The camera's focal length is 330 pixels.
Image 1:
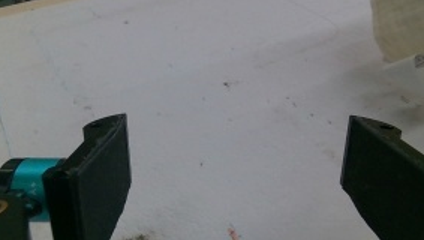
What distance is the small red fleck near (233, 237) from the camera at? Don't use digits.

one hundred seventy-nine millimetres

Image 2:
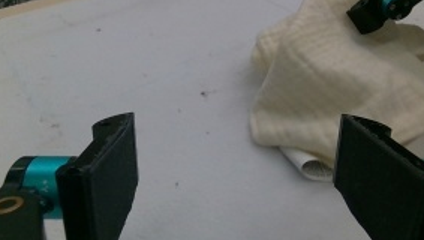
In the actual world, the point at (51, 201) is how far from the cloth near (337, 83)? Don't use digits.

one hundred seventy-seven millimetres

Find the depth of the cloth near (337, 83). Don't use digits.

two hundred three millimetres

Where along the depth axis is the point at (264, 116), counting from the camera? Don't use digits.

two hundred twenty-seven millimetres

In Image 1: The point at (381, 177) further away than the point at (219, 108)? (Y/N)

N

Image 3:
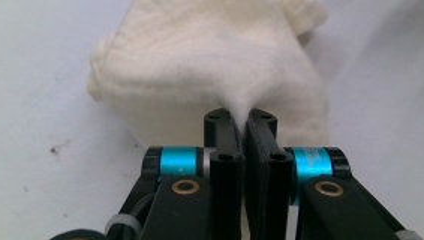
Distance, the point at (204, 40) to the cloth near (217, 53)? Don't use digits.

fourteen millimetres

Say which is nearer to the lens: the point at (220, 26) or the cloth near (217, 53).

the cloth near (217, 53)

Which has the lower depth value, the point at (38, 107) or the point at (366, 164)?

the point at (366, 164)

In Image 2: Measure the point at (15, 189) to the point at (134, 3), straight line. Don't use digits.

three hundred fifty-nine millimetres

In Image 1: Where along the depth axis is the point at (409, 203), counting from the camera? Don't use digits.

seventy-four millimetres

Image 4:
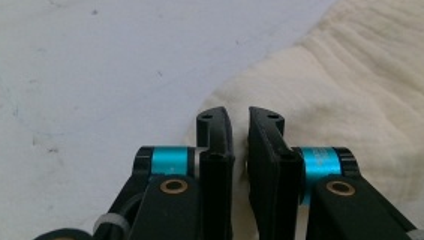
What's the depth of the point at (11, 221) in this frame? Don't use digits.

one hundred fifty-six millimetres

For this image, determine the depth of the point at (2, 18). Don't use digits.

two hundred seventy-three millimetres

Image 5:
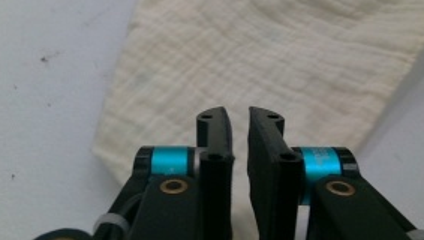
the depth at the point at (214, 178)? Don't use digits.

seventy-nine millimetres

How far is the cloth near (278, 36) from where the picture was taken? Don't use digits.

two hundred six millimetres

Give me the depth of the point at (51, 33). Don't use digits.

two hundred thirty-seven millimetres

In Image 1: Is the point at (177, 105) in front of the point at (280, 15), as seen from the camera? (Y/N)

Y

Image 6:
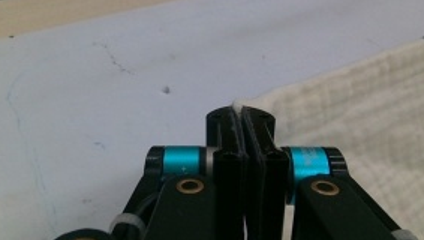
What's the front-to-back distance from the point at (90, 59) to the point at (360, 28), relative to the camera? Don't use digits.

sixty-nine millimetres

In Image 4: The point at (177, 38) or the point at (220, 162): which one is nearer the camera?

the point at (220, 162)

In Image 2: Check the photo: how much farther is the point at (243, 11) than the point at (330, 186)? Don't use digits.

one hundred seventy-four millimetres

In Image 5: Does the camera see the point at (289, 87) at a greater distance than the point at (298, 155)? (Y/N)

Y

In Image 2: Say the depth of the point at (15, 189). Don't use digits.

seventy-two millimetres

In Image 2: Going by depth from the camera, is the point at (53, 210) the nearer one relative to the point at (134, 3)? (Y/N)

Y

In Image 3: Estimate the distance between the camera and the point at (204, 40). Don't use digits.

one hundred forty-six millimetres

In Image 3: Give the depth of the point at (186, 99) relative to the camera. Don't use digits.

one hundred thirty millimetres

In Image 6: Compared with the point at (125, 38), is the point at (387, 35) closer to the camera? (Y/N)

N

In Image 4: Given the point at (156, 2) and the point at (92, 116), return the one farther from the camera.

the point at (156, 2)

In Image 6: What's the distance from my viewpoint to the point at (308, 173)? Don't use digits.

eighty-three millimetres

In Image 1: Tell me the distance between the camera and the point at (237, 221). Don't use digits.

one hundred eighty-six millimetres

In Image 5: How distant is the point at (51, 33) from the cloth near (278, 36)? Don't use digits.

one hundred sixty-three millimetres

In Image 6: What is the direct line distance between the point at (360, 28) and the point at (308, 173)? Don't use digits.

two hundred sixty-six millimetres

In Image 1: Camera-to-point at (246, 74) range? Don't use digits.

two hundred ninety-two millimetres

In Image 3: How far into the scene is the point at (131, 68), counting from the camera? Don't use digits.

one hundred thirty-eight millimetres

